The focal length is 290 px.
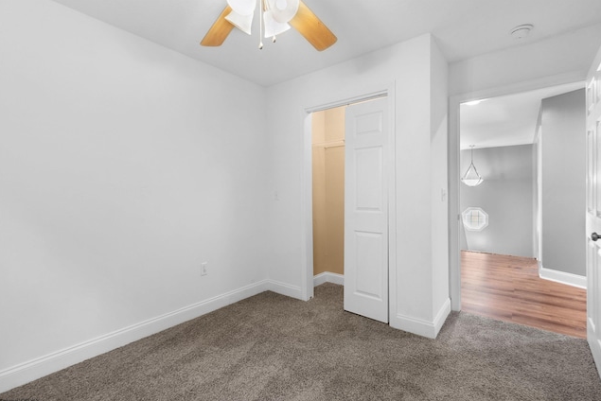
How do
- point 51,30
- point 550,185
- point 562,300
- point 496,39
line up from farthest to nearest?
1. point 550,185
2. point 562,300
3. point 496,39
4. point 51,30

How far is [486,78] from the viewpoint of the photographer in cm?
264

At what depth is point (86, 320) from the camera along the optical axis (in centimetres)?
205

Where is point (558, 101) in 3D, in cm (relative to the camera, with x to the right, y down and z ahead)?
(355, -136, 396)

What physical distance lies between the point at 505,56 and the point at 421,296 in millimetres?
2226

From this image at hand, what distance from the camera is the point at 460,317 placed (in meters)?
2.71

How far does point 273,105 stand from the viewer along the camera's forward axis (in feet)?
11.2

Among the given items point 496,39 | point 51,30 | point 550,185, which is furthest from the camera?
point 550,185

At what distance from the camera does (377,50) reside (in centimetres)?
258

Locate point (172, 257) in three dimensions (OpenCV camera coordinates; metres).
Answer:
(-1.15, 0.52, 2.58)

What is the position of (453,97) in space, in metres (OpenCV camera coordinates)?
(1.49, -1.00, 2.80)

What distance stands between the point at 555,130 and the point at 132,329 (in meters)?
5.49

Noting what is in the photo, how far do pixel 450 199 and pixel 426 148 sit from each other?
0.81 meters

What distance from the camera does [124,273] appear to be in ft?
7.42

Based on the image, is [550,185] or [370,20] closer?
[370,20]

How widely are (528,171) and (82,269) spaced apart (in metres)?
9.21

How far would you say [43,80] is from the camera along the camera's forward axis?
189 centimetres

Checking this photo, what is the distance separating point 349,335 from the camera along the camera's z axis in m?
2.37

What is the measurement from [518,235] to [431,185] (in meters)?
6.71

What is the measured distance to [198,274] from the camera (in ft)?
9.12

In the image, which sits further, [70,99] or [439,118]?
[439,118]

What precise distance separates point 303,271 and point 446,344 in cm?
149

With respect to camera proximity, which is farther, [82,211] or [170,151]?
[170,151]
